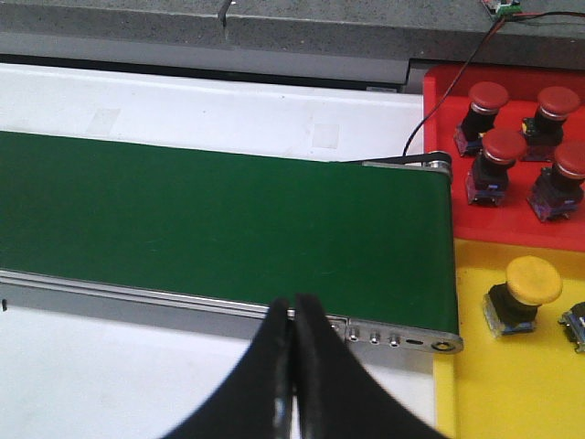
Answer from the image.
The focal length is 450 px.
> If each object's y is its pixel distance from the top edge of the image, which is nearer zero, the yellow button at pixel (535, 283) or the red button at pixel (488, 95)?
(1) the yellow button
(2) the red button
(2)
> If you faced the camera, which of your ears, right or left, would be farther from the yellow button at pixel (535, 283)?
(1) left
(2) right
(2)
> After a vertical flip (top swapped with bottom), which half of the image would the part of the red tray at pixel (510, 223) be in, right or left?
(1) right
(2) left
(1)
